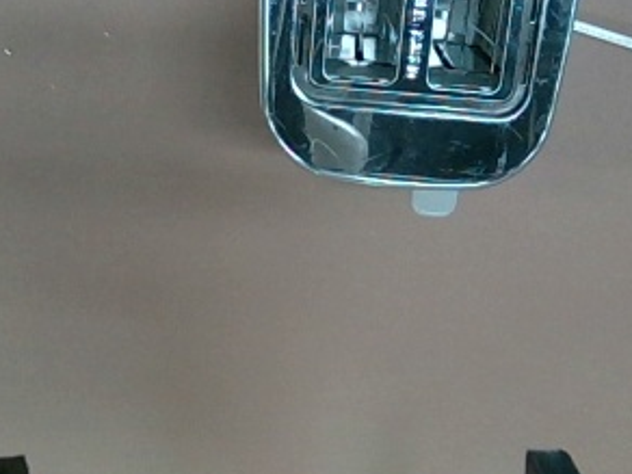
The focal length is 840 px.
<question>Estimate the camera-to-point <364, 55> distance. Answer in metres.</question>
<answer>0.423 metres</answer>
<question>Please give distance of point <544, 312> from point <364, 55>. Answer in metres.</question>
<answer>0.315 metres</answer>
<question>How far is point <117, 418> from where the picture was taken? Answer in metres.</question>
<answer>0.707 metres</answer>
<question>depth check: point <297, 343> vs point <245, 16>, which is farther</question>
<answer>point <297, 343></answer>
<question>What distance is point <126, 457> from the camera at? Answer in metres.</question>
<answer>0.721 metres</answer>
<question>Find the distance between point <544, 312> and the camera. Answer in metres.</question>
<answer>0.653 metres</answer>
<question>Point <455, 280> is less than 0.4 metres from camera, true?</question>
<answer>no</answer>
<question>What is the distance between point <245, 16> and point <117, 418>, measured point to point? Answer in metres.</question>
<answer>0.348 metres</answer>
